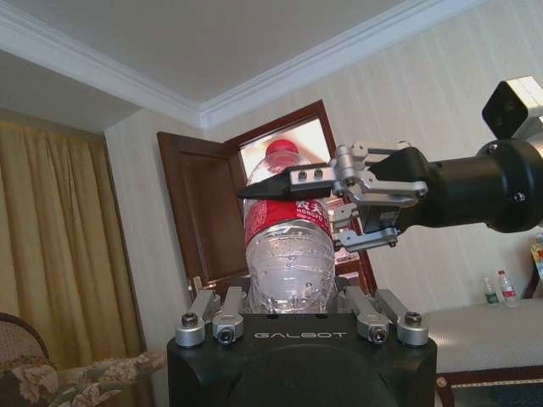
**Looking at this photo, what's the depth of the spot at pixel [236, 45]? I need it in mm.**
2325 mm

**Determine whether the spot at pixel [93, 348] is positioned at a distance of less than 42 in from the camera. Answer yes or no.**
no

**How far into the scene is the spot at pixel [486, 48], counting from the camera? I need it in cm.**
216.1 cm

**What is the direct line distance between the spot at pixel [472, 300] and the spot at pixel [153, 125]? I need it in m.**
2.486 m

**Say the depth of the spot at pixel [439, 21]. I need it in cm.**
227.8 cm

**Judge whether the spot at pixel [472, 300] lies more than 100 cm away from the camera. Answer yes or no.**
yes

